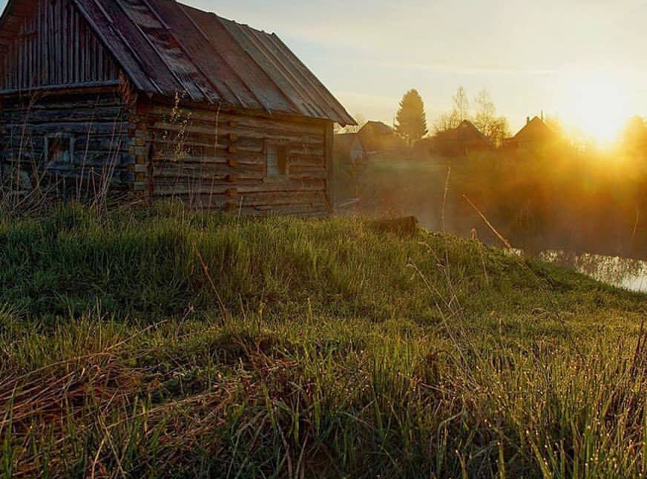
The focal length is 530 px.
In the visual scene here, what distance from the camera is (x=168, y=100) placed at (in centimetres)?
1079

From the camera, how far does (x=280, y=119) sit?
13740 millimetres

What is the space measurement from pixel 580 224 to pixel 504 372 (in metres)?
24.8

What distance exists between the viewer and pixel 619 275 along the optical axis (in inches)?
592

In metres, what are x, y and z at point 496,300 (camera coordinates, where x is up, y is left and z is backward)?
(-0.85, -2.42, -7.26)

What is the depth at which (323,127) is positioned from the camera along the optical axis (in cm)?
1535

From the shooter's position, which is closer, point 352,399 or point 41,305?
point 352,399

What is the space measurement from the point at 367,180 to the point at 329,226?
26.3 m

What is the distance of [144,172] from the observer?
34.4 feet

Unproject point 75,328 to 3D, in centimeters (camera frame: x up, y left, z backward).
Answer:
(-55, 152, -332)

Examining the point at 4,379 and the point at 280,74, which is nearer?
the point at 4,379

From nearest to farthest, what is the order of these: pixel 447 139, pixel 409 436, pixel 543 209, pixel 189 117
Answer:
pixel 409 436
pixel 189 117
pixel 543 209
pixel 447 139

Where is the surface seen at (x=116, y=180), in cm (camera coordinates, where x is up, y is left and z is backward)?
(117, 408, -1057)

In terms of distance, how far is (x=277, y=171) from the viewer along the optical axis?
46.4 ft

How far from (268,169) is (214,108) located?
2454 millimetres

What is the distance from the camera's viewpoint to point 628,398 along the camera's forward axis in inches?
86.9

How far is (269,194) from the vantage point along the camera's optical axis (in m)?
13.5

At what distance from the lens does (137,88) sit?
980 centimetres

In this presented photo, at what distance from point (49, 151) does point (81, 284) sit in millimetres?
8595

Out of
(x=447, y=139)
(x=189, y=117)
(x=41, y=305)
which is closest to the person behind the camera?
(x=41, y=305)

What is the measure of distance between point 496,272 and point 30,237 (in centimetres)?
695

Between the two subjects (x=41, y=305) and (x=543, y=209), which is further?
(x=543, y=209)

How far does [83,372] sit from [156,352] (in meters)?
0.61
